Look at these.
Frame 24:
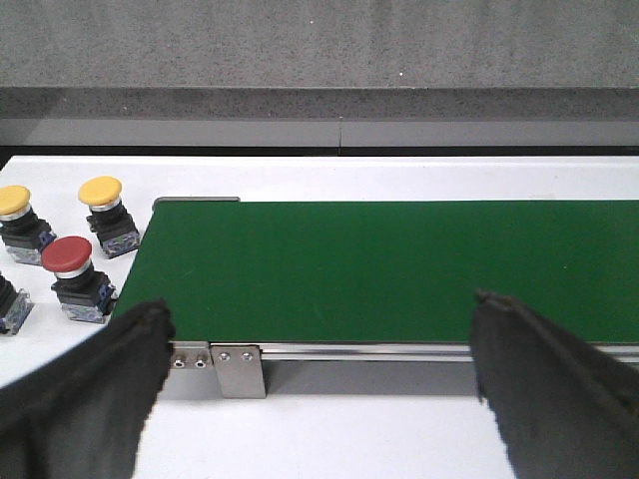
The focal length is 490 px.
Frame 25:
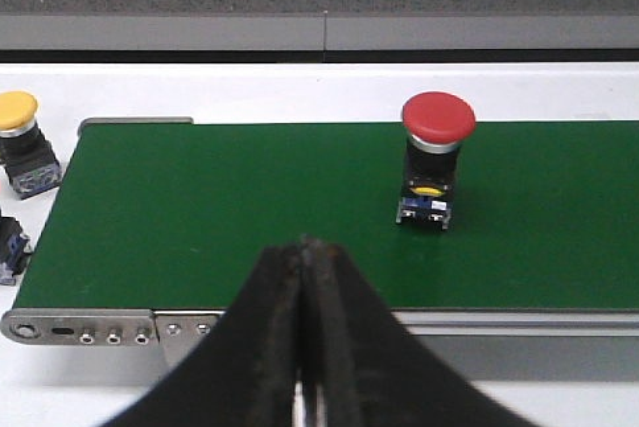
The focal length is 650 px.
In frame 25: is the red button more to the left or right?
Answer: Right
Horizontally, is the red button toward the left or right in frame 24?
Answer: Left
